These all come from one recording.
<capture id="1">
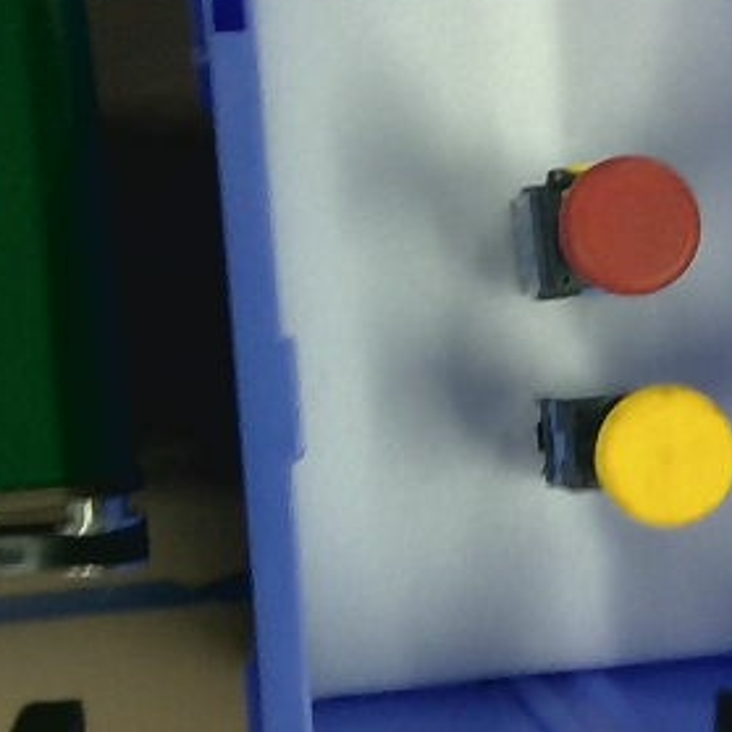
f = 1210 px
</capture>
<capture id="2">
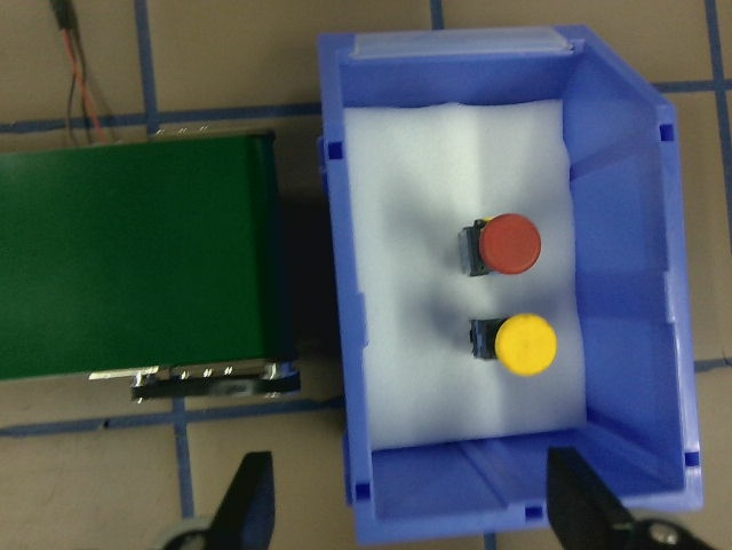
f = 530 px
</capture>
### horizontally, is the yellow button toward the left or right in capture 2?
Right.

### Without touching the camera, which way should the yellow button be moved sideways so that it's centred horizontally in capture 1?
Left.

